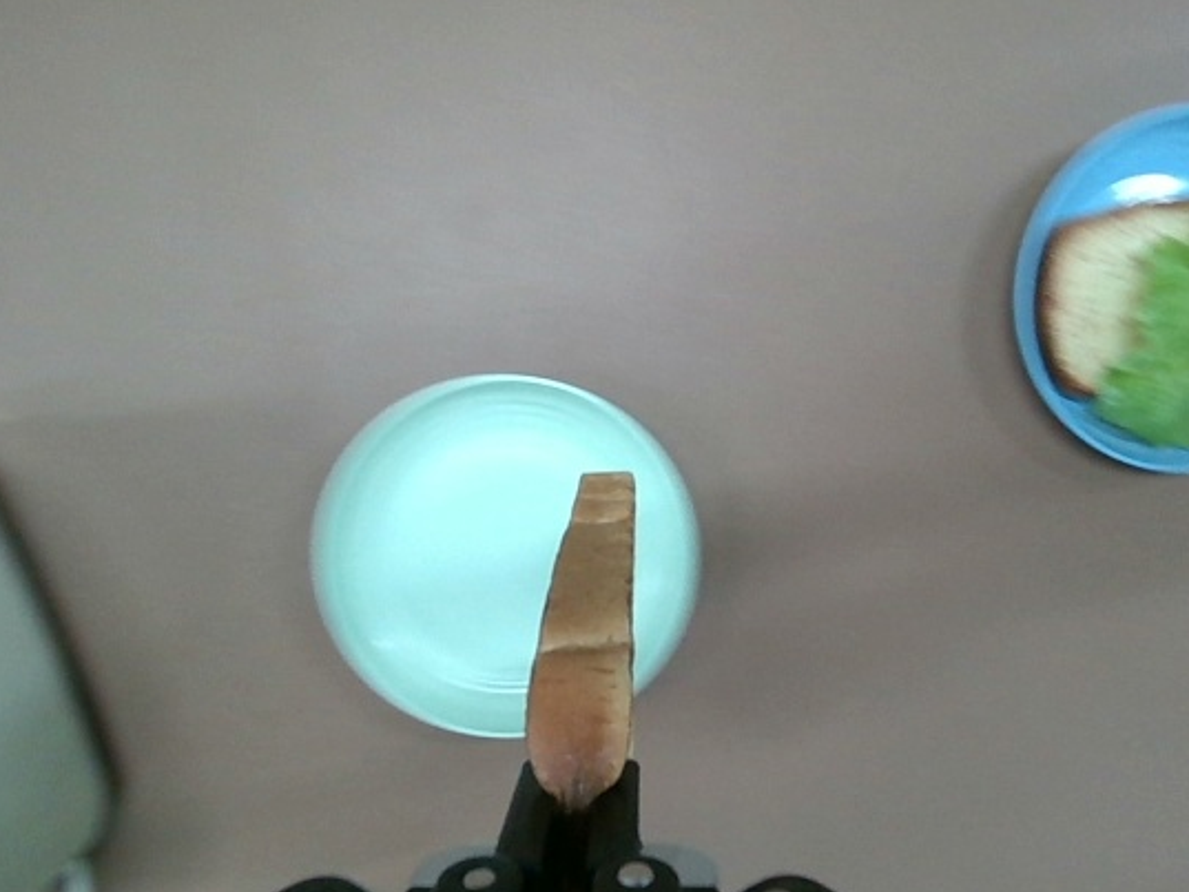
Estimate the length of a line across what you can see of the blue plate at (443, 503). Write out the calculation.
Physical size ~ 20.5 cm
Edge pixels: (326, 619), (681, 480)
Size in the image = sqrt((681 - 326)**2 + (619 - 480)**2) = 381 px
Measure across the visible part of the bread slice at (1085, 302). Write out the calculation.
Physical size ~ 9.8 cm
Edge pixels: (1050, 365), (1140, 205)
Size in the image = sqrt((1140 - 1050)**2 + (365 - 205)**2) = 184 px
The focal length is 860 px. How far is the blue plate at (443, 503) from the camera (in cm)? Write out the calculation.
Depth = focal length * physical size / size in the image = 860 * 20.5 / 381 = 46.3 cm
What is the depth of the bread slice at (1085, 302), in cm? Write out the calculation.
Depth = focal length * physical size / size in the image = 860 * 9.8 / 184 = 45.8 cm
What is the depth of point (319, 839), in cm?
49.8
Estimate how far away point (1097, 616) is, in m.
0.513
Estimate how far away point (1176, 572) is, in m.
0.512
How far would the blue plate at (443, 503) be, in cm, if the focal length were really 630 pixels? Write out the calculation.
Depth = focal length * physical size / size in the image = 630 * 20.5 / 381 = 33.9 cm
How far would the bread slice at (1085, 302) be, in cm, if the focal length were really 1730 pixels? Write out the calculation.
Depth = focal length * physical size / size in the image = 1730 * 9.8 / 184 = 92.1 cm
